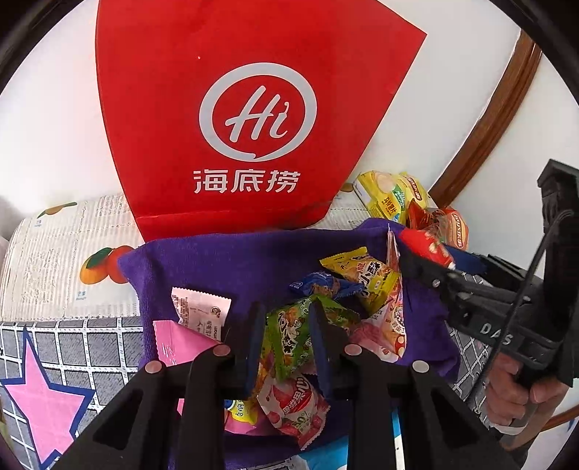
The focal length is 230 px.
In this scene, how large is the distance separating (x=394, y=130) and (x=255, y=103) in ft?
1.042

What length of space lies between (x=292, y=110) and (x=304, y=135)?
0.086 feet

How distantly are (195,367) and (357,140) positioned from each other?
20.4cm

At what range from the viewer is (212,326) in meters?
0.171

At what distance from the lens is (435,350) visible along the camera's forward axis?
213mm

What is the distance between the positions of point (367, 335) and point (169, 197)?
0.713 ft

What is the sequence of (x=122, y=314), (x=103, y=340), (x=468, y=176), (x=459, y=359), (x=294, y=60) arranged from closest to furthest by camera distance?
(x=294, y=60), (x=103, y=340), (x=122, y=314), (x=459, y=359), (x=468, y=176)

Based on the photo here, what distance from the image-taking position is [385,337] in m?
0.171

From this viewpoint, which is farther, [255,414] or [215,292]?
[215,292]

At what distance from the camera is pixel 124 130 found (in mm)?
112

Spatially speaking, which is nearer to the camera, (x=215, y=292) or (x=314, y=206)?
(x=215, y=292)

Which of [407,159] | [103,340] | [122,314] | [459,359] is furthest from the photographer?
[407,159]

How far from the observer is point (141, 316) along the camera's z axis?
0.150 meters

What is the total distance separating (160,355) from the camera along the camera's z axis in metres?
0.119

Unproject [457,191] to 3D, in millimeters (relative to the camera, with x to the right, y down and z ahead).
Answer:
(484, -133, 508)

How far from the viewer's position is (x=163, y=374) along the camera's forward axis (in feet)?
0.193

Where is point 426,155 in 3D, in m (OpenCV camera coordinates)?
(0.317, -0.191, 0.431)

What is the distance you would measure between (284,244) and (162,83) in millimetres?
188

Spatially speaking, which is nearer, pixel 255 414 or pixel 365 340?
pixel 255 414

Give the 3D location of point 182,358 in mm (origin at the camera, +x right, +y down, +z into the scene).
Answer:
(-70, 80, 119)

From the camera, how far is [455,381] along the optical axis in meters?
0.200

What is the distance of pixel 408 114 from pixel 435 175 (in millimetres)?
276

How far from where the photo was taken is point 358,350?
7.4cm
